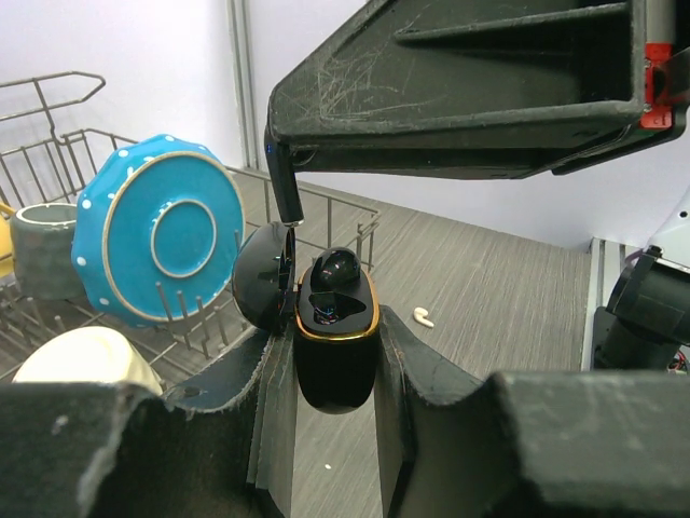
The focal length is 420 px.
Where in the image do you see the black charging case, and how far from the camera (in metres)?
(337, 371), 0.108 metres

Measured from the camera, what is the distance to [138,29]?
2.174ft

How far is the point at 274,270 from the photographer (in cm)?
10.2

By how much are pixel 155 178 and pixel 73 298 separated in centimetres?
19.4

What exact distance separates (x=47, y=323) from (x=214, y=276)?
0.655 ft

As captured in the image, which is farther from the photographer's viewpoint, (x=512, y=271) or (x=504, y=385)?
(x=512, y=271)

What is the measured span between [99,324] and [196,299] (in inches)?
5.22

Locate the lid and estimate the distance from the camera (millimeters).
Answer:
(262,285), 101 millimeters

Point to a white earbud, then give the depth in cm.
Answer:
(424, 317), 53.9 cm

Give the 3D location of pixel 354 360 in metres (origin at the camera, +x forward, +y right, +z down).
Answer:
(0.107, 0.002, 0.025)

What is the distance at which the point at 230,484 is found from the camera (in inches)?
2.37

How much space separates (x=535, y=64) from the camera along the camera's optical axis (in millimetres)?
97

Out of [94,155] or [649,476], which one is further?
[94,155]

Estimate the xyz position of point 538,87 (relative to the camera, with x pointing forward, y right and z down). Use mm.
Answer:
(97, 45, -40)

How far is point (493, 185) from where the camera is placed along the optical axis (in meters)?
0.75

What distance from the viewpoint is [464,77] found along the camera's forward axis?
3.82 inches

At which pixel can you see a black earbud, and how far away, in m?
(337, 269), 0.128 m

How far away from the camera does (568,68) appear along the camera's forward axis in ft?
0.32

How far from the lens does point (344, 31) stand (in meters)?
0.10

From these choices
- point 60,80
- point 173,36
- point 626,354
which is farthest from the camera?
point 173,36

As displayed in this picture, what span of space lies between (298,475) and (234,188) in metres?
0.29
